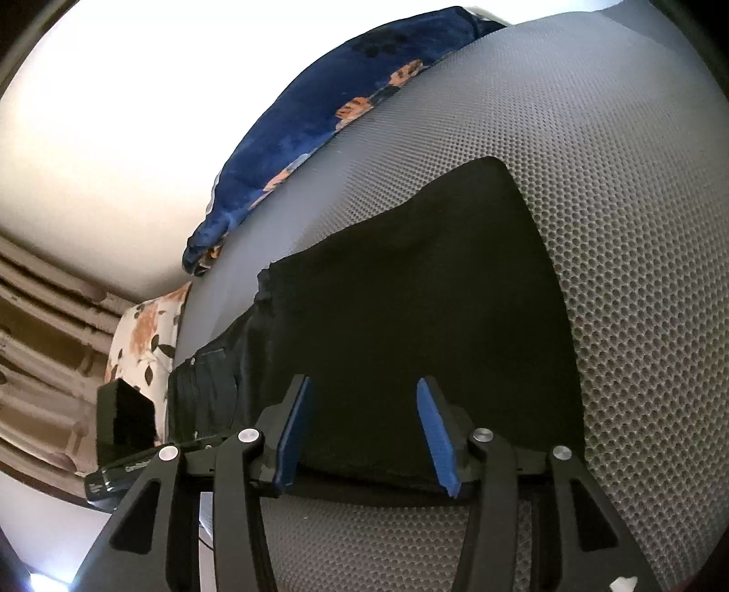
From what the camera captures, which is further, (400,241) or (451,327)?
(400,241)

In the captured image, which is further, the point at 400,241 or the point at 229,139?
the point at 229,139

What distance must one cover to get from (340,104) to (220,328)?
0.422m

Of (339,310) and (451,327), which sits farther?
(339,310)

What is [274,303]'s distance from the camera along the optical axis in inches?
11.71

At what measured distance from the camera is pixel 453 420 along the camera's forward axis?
84 millimetres

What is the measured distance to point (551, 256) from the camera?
0.470ft

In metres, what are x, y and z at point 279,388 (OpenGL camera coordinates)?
(-0.081, -0.076, -0.253)

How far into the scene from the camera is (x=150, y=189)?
50.1 centimetres

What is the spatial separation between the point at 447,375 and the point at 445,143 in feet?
0.711

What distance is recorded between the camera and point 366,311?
0.714ft

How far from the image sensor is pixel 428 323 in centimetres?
17.7

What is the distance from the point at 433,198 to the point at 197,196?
603mm

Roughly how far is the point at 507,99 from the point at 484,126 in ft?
0.166

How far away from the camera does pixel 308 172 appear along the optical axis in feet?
1.314

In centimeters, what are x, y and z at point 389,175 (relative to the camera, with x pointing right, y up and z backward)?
(2.6, 14.1, -27.1)

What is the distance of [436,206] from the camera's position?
20.3 cm
